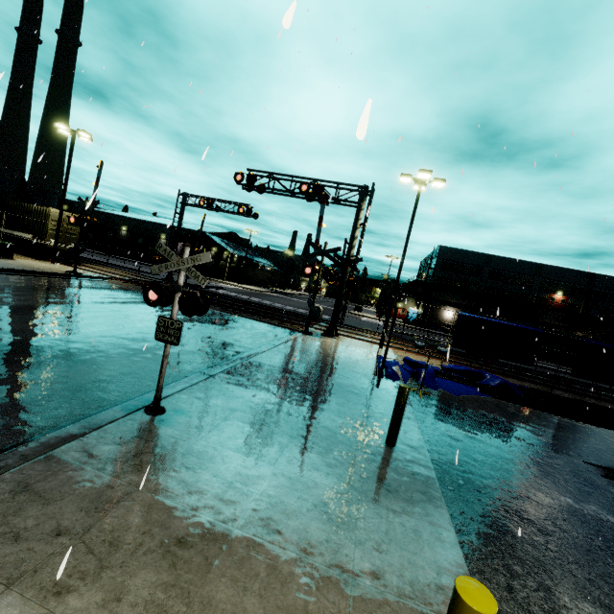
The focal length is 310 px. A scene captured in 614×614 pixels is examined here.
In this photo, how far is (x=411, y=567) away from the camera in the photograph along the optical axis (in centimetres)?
325

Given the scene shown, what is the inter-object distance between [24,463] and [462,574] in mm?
5006

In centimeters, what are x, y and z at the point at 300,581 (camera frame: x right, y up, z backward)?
(-6, -253, -282)

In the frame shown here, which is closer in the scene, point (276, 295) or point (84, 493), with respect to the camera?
point (84, 493)

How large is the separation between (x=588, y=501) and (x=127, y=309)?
16.4 metres

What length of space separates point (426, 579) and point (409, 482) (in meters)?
1.74

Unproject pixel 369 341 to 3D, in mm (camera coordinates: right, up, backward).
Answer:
(3915, -2122, -19125)

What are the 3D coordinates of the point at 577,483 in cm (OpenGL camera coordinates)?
(569, -371, -647)

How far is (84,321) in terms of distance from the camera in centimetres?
1063

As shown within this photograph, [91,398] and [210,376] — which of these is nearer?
[91,398]

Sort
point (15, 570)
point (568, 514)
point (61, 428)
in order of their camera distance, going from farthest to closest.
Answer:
point (568, 514), point (61, 428), point (15, 570)

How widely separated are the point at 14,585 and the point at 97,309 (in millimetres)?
12656

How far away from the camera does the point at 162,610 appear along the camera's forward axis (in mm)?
2352

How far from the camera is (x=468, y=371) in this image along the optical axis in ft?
47.7

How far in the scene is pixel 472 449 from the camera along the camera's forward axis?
6.98 metres

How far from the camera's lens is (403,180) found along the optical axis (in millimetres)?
17609

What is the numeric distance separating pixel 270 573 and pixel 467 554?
2.59 metres

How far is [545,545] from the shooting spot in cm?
430

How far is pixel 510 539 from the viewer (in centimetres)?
425

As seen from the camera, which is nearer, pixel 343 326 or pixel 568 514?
pixel 568 514

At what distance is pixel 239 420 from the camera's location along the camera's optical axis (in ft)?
18.3

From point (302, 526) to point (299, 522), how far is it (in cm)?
6

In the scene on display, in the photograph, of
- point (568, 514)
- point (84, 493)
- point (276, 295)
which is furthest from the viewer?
point (276, 295)
